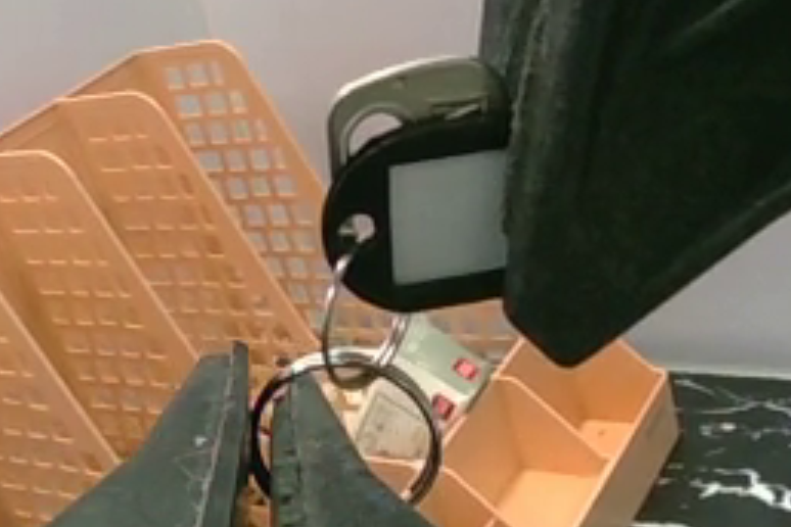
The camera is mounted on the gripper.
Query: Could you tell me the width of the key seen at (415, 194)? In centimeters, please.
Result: 1.8 centimeters
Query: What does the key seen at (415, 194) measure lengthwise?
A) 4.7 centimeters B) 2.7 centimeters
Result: B
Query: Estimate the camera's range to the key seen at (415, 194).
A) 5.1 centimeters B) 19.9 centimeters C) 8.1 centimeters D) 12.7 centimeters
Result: D
